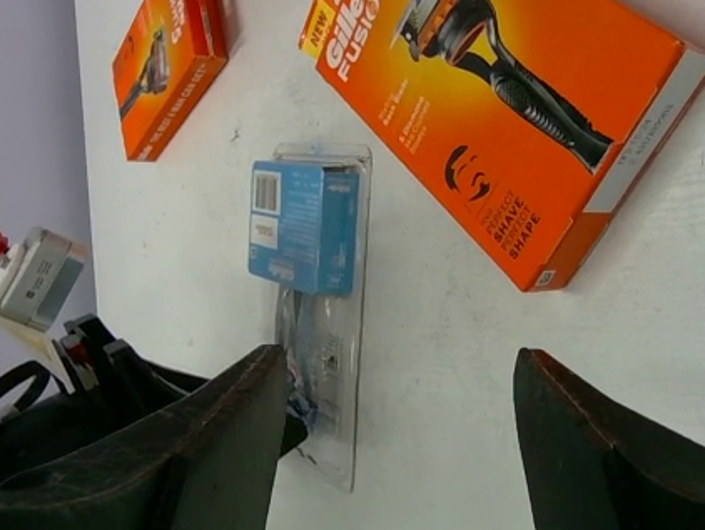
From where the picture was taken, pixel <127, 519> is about 68 millimeters away.
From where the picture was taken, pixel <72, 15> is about 855 millimeters away.
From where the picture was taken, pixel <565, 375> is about 117 millimeters away.
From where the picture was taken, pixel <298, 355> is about 419 millimeters away.
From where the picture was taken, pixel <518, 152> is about 235 millimeters away.
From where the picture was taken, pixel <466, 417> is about 298 millimeters away.
